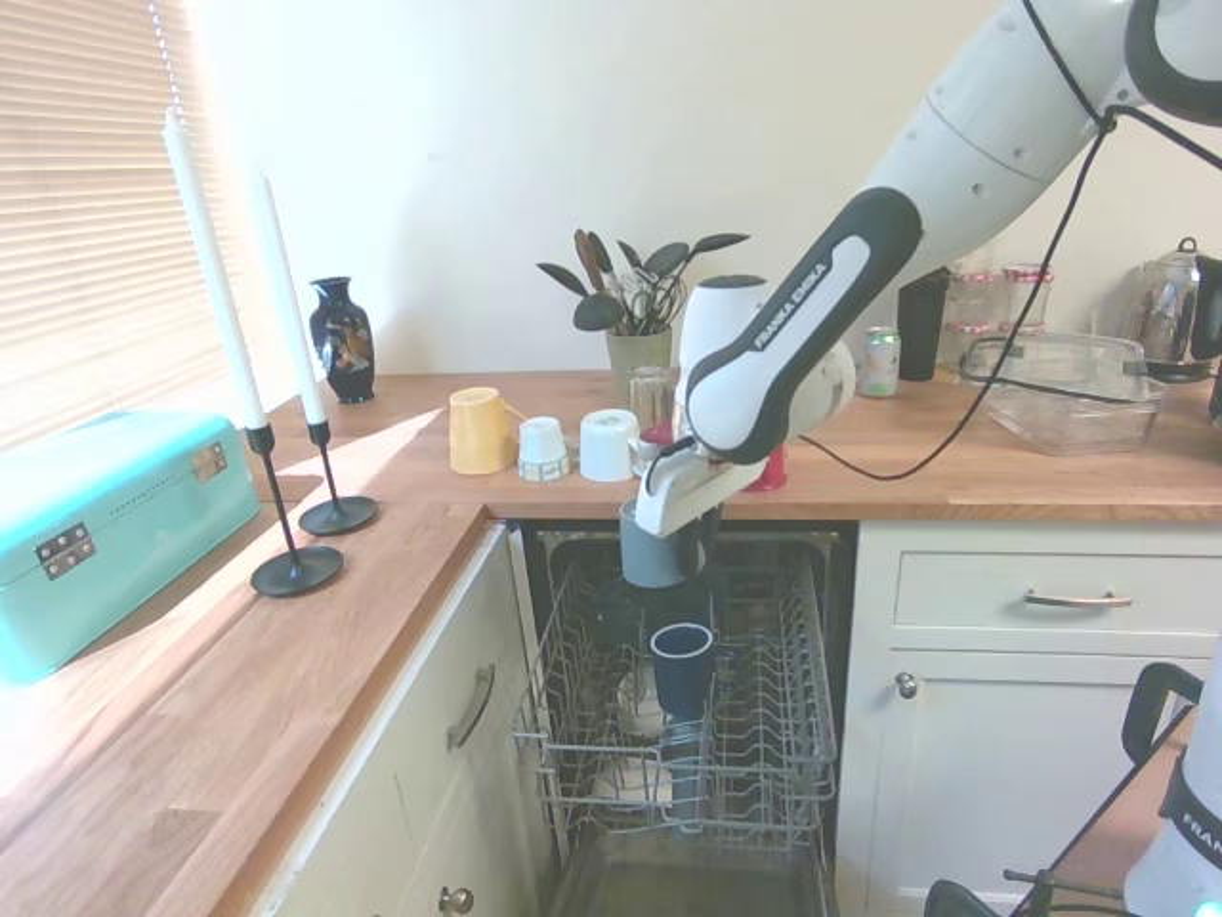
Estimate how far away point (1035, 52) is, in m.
0.466
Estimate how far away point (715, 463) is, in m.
0.798
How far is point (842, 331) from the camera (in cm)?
57.3
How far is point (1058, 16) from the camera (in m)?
0.456
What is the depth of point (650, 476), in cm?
75.5
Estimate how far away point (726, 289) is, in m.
0.711
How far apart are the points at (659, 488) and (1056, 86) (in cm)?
45.3
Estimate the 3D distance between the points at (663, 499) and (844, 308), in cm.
28.1
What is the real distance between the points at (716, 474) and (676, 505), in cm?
7.3
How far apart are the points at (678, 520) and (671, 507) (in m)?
0.028
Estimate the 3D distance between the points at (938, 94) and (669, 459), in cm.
38.9
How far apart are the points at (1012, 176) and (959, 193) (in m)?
0.034
